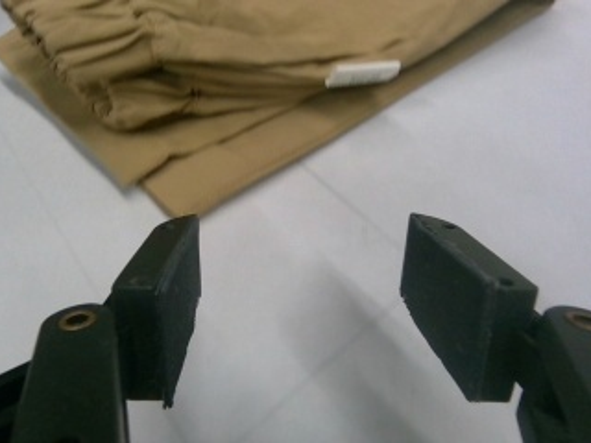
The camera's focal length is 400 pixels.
<question>Pixel (248, 28) or pixel (351, 261): which one is farther away from the camera?</question>
<answer>pixel (248, 28)</answer>
<question>what is distance of pixel (8, 155) to the camera
Give it in inches. Digits only.</question>
<answer>7.1</answer>
<question>Give the pixel coordinates of the small white tag.</question>
<answer>(364, 71)</answer>
